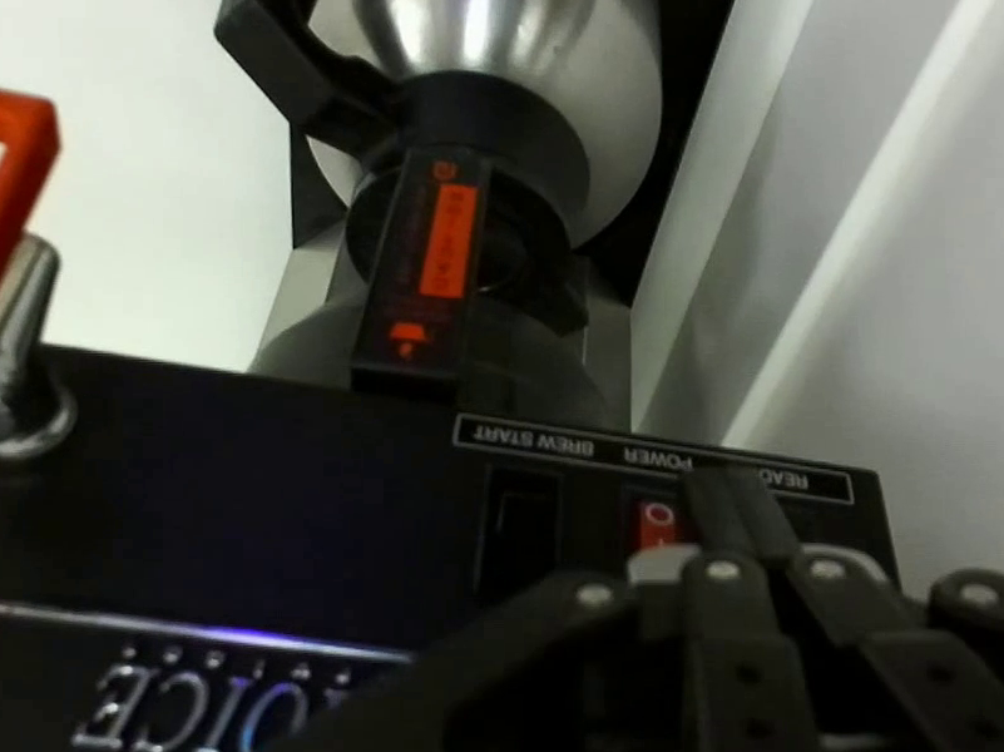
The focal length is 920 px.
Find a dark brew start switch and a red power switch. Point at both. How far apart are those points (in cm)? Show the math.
Dark brew start switch: at (519, 530), depth: about 18.8 cm
Red power switch: at (656, 523), depth: about 19.6 cm
Difference across the image: about 2.9 cm
Depth difference = 19.6 - 18.8 = 0.8 cm
Total distance = sqrt(difference across the image^2 + depth difference^2) = sqrt(2.9^2 + 0.8^2) = 3.0 cm
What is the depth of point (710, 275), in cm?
59.8
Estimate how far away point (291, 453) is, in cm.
18.8
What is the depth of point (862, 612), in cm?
11.8
